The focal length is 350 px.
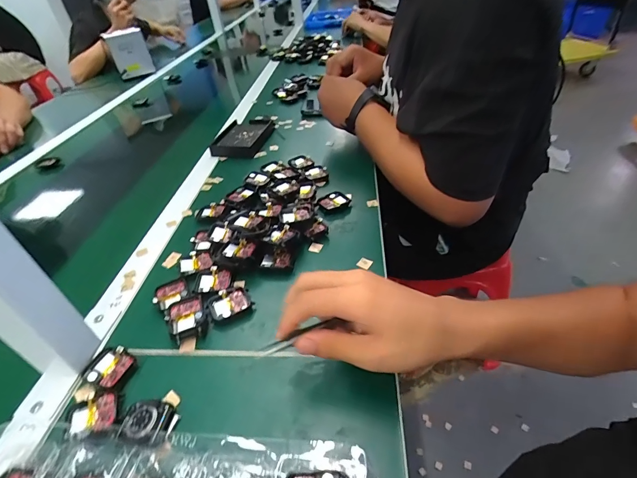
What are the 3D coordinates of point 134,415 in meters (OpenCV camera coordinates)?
(-0.155, 0.149, 0.295)

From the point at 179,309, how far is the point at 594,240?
67.09 inches

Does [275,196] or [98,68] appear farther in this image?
[98,68]

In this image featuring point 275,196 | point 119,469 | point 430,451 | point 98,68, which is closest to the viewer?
point 119,469

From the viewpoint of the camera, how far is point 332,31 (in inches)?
83.67

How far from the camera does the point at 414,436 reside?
939 mm

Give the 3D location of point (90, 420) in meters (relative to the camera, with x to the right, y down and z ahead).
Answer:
(-0.197, 0.156, 0.301)

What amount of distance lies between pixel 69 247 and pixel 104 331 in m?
0.987

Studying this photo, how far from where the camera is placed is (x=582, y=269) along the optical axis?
147.1 centimetres

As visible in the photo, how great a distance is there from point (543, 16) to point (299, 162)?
16.70 inches

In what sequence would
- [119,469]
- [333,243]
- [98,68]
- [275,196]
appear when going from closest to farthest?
[119,469]
[333,243]
[275,196]
[98,68]

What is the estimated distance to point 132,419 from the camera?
11.49 inches

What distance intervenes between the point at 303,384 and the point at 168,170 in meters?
1.608

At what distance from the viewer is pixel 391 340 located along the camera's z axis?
0.263 m

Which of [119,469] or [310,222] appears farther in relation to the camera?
[310,222]

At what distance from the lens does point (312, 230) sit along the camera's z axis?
0.473m

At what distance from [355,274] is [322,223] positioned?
8.33 inches

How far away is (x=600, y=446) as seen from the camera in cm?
37.8

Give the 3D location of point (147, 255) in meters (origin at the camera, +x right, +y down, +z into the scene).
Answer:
(-0.231, 0.023, 0.473)

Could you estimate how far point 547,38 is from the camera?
55.2 centimetres

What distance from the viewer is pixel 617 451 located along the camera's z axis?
0.365 meters

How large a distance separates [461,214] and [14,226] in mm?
1262

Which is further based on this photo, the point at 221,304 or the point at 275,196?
the point at 275,196
